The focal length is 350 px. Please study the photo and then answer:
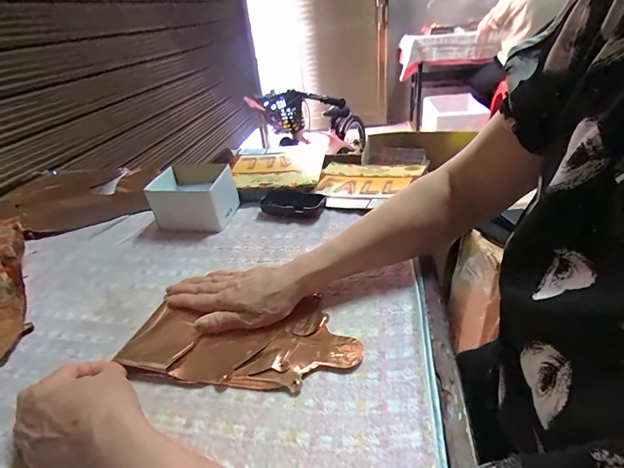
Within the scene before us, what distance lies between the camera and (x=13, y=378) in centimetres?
37.2

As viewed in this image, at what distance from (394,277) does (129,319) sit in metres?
0.332

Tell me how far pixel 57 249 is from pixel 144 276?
20.2 centimetres

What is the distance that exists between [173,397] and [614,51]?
0.434 metres

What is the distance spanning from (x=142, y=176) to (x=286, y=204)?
39.5 cm

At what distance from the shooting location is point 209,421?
0.309 meters

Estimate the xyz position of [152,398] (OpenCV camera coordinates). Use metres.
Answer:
(-0.154, 0.159, 0.335)

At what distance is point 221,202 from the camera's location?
566 millimetres

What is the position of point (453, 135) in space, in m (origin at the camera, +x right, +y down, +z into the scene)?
(0.550, -0.384, 1.350)

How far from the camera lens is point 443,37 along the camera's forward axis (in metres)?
2.436

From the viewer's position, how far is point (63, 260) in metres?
0.536

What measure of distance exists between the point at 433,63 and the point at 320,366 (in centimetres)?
275.8

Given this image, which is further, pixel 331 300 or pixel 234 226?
pixel 234 226

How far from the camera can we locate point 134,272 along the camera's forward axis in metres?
0.501

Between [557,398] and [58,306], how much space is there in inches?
21.35

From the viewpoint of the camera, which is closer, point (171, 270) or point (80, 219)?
point (171, 270)

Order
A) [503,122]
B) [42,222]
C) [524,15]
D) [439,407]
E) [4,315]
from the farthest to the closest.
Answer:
[524,15]
[42,222]
[4,315]
[503,122]
[439,407]

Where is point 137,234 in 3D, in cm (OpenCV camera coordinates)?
(-29.4, 0.2, 58.5)

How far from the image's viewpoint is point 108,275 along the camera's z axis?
1.638 ft

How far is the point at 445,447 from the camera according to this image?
262 mm

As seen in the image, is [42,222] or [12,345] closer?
[12,345]

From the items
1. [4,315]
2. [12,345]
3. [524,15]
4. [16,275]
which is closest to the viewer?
[12,345]

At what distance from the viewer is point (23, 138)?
0.812 meters
